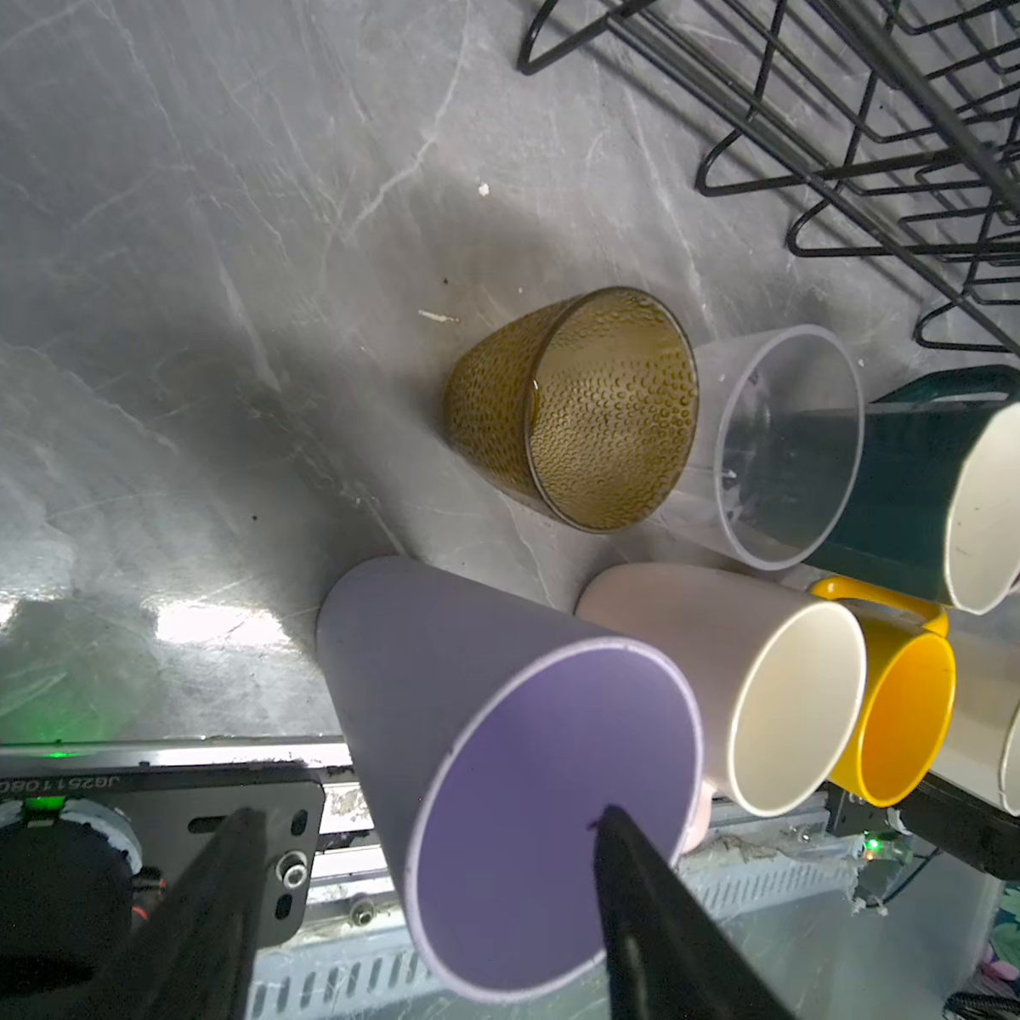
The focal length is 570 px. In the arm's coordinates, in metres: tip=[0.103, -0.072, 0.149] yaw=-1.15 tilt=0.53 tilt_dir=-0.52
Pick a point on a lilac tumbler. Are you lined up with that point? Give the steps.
Lilac tumbler: at (468, 710)
Where the gripper would land: (266, 598)
Offset right in the image: about 0.018 m
Offset up in the image: about 0.011 m (measured in the arm's xy plane; from this camera angle, the point appears below the landing spot)
Image right, in the arm's axes = (cos(yaw), sin(yaw)) = (cos(-1.15), sin(-1.15)) = (0.408, -0.913)
Image up, in the arm's axes = (-sin(yaw), cos(yaw)) = (0.913, 0.408)
Move = offset right * image right + offset up * image up = 0.018 * (0.408, -0.913) + 0.011 * (0.913, 0.408) = (0.017, -0.012) m
New position = tip + move = (0.103, -0.072) + (0.017, -0.012) = (0.120, -0.084) m
Length of the move = sqrt(0.017^2 + (-0.012)^2) = 0.021 m
Lined up (within 0.02 m)? 0.021 >= 0.02, so no
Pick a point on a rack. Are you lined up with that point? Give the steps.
Rack: at (938, 115)
Where the gripper would land: (266, 598)
Offset right in the image: about 0.175 m
Offset up in the image: about 0.147 m
Image right, in the arm's axes = (cos(yaw), sin(yaw)) = (cos(-1.15), sin(-1.15)) = (0.408, -0.913)
Image up, in the arm's axes = (-sin(yaw), cos(yaw)) = (0.913, 0.408)
Move = offset right * image right + offset up * image up = 0.175 * (0.408, -0.913) + 0.147 * (0.913, 0.408) = (0.206, -0.100) m
New position = tip + move = (0.103, -0.072) + (0.206, -0.100) = (0.309, -0.172) m
Length of the move = sqrt(0.206^2 + (-0.100)^2) = 0.229 m
Lined up (within 0.02 m)? 0.229 >= 0.02, so no
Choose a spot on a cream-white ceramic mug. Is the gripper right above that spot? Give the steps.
Cream-white ceramic mug: at (734, 656)
Where the gripper would land: (266, 598)
Offset right in the image: about 0.151 m
Offset up in the image: about -0.015 m
Image right, in the arm's axes = (cos(yaw), sin(yaw)) = (cos(-1.15), sin(-1.15)) = (0.408, -0.913)
Image up, in the arm's axes = (-sin(yaw), cos(yaw)) = (0.913, 0.408)
Move = offset right * image right + offset up * image up = 0.151 * (0.408, -0.913) + (-0.015) * (0.913, 0.408) = (0.048, -0.144) m
New position = tip + move = (0.103, -0.072) + (0.048, -0.144) = (0.151, -0.216) m
Length of the move = sqrt(0.048^2 + (-0.144)^2) = 0.152 m
Lined up (within 0.02 m)? 0.152 >= 0.02, so no
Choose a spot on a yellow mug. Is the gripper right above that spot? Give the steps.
Yellow mug: at (899, 734)
Where the gripper would land: (266, 598)
Offset right in the image: about 0.295 m
Offset up in the image: about -0.082 m
Image right, in the arm's axes = (cos(yaw), sin(yaw)) = (cos(-1.15), sin(-1.15)) = (0.408, -0.913)
Image up, in the arm's axes = (-sin(yaw), cos(yaw)) = (0.913, 0.408)
Move = offset right * image right + offset up * image up = 0.295 * (0.408, -0.913) + (-0.082) * (0.913, 0.408) = (0.045, -0.303) m
New position = tip + move = (0.103, -0.072) + (0.045, -0.303) = (0.148, -0.375) m
Length of the move = sqrt(0.045^2 + (-0.303)^2) = 0.306 m
Lined up (within 0.02 m)? 0.306 >= 0.02, so no
